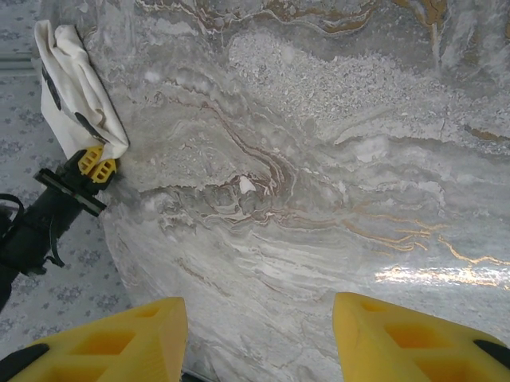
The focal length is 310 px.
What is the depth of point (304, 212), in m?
0.26
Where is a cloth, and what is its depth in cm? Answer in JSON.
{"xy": [76, 107], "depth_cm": 45.1}
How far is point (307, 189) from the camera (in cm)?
25.4
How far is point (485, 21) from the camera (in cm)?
14.8
